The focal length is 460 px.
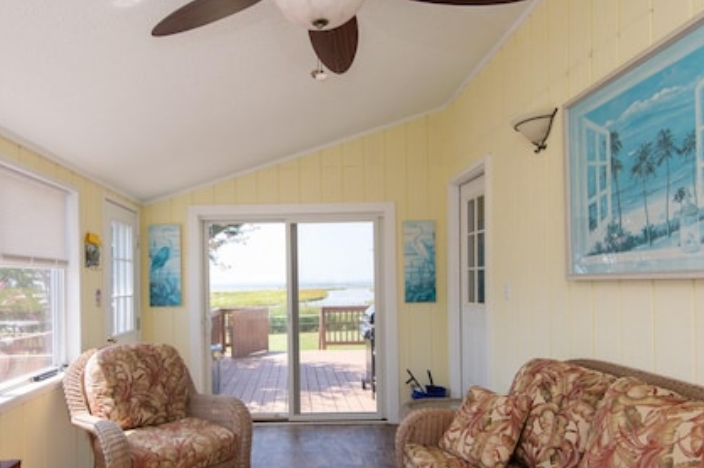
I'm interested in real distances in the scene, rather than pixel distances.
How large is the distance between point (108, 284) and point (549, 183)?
3057 mm

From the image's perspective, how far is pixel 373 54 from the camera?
9.45 feet

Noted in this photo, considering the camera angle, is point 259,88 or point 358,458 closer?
point 259,88

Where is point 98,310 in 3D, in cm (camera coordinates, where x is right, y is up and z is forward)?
(-187, -56, 312)

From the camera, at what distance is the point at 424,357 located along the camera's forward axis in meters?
4.13

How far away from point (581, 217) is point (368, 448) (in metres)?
2.36

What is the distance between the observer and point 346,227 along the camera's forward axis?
4.37 meters

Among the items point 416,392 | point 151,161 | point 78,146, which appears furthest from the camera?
point 416,392

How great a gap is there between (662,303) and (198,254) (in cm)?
347

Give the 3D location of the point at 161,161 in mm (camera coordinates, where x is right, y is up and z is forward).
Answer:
(-1418, 525, 3295)

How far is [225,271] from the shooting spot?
14.0ft

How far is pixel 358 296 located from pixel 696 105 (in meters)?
3.06

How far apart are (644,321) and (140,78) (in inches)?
94.4

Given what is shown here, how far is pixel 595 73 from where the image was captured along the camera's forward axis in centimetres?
221

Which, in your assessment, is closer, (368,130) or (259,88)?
(259,88)

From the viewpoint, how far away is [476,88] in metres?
3.54

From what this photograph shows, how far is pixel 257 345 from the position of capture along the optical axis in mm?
4391

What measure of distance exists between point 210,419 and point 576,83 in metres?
2.64

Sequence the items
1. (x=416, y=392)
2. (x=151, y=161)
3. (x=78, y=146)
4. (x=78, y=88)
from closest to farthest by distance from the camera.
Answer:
1. (x=78, y=88)
2. (x=78, y=146)
3. (x=151, y=161)
4. (x=416, y=392)

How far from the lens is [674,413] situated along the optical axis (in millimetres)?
1424

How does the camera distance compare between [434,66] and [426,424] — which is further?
[434,66]

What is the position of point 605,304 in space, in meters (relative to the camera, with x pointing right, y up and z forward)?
(1.07, -0.32, 2.10)

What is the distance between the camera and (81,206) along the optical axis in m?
2.97
